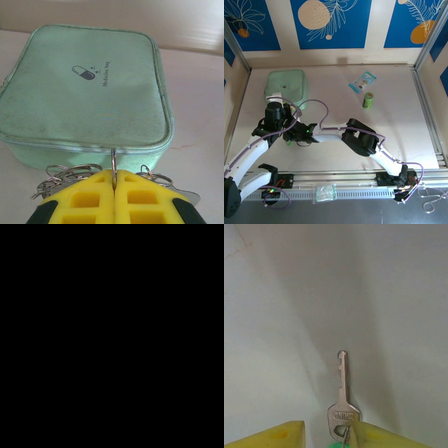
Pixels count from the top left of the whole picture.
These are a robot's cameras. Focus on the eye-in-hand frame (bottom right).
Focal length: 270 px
Sideways, where's the small silver key at (343, 389) compared to the fingertips? 6mm right
How far into the scene is the small silver key at (343, 389), counting from the camera? 107mm
Relative to the claw's center line in the wrist camera, how far up or down is the small silver key at (343, 389)? 6mm up
